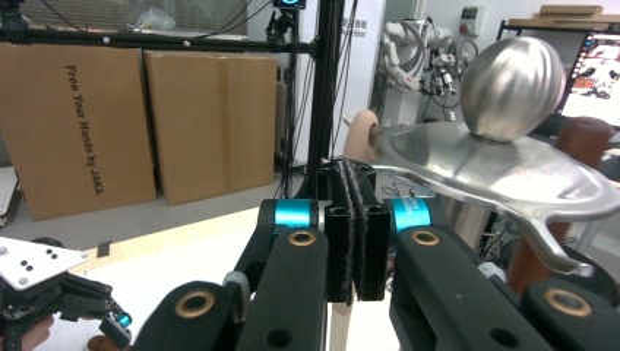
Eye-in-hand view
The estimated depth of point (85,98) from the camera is 1.65 m.
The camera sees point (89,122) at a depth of 1.70 m.
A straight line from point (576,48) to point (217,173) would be 2.96 m long.
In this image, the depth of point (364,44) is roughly 2.46 m.
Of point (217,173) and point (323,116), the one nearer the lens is point (323,116).
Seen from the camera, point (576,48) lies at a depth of 2.52 m.
